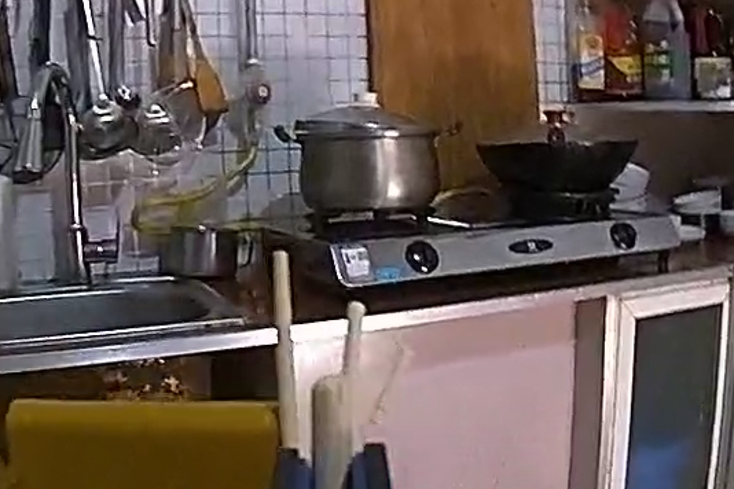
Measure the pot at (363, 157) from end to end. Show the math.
True size ≈ 23.1 cm
Edge pixels: (300, 155), (436, 152)
Size in the image = sqrt((436 - 300)^2 + (155 - 152)^2) = 136 px
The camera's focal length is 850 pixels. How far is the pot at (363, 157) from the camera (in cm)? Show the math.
Depth = focal length * true size / size in the image = 850 * 23.1 / 136 = 144.4 cm
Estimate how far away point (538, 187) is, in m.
1.541
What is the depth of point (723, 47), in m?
1.862
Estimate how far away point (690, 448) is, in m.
1.520
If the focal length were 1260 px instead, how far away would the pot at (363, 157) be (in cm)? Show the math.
Depth = focal length * true size / size in the image = 1260 * 23.1 / 136 = 214.0 cm
